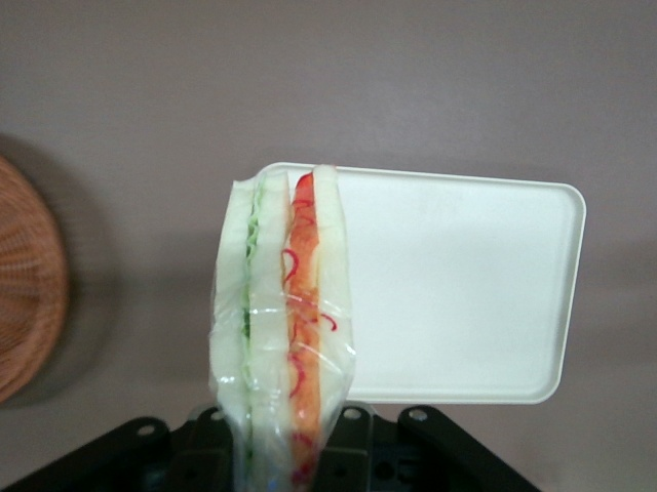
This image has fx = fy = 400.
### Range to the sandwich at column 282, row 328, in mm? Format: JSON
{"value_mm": 119}

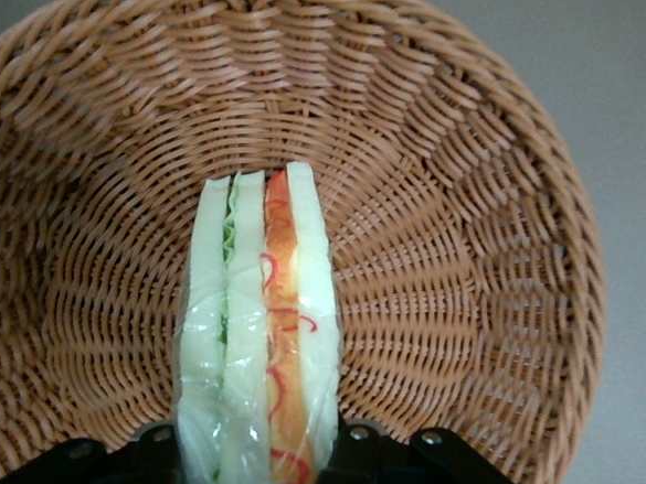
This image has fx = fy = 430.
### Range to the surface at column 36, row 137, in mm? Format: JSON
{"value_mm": 177}

